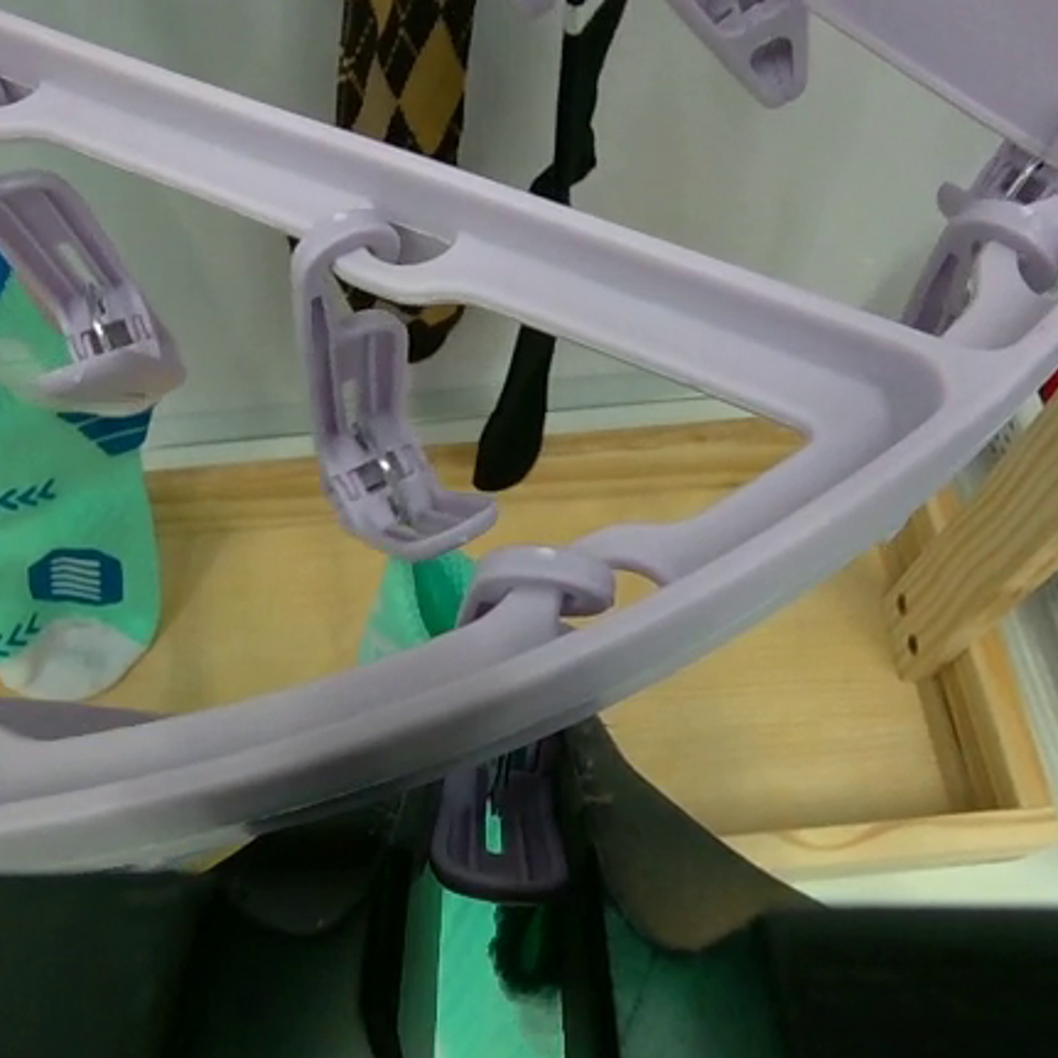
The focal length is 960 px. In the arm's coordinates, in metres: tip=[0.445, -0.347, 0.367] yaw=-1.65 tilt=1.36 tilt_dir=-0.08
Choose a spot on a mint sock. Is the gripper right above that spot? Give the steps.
Mint sock: at (52, 526)
Spot straight below the gripper: (505, 971)
Gap right in the picture: about -0.205 m
Gap up in the picture: about 0.175 m
Picture right, in the arm's axes = (cos(yaw), sin(yaw)) = (cos(-1.65), sin(-1.65)) = (-0.079, -0.997)
Picture up, in the arm's axes = (-sin(yaw), cos(yaw)) = (0.997, -0.079)
Move = gap right * picture right + gap up * picture up = -0.205 * (-0.079, -0.997) + 0.175 * (0.997, -0.079) = (0.191, 0.191) m
New position = tip + move = (0.445, -0.347) + (0.191, 0.191) = (0.636, -0.156) m
Distance to move = sqrt(0.191^2 + 0.191^2) = 0.270 m
Lined up (within 0.02 m)? 0.270 >= 0.02, so no
